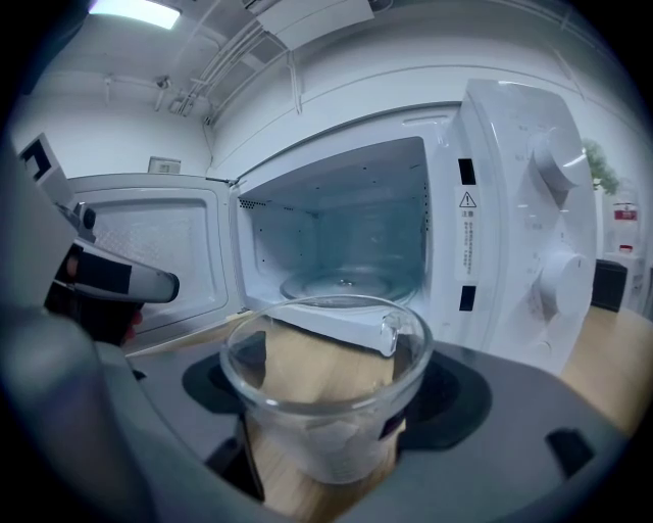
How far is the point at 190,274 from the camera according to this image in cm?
19.5

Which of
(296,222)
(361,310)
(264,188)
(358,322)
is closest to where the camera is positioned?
(358,322)

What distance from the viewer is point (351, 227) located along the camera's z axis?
42.0cm

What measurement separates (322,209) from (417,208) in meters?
0.249

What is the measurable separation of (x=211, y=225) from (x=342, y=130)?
0.232 m

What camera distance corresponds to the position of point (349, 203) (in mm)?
380

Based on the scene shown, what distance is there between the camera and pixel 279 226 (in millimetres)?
345

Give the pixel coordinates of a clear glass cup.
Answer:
[328, 393]

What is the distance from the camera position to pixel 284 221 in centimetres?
35.6

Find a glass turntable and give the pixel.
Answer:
(342,283)

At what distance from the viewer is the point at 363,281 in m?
0.315

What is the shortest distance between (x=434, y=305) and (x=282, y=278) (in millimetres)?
305

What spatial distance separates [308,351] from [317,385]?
0.054 metres

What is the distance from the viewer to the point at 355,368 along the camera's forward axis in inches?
5.74

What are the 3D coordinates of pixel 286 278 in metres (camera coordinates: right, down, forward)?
(-0.102, 0.040, 0.355)

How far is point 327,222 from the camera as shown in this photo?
45.4cm

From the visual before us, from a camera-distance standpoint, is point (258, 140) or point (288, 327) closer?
point (288, 327)

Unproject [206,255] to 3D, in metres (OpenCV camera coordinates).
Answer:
(-0.201, -0.009, 0.214)

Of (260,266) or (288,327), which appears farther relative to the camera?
(260,266)
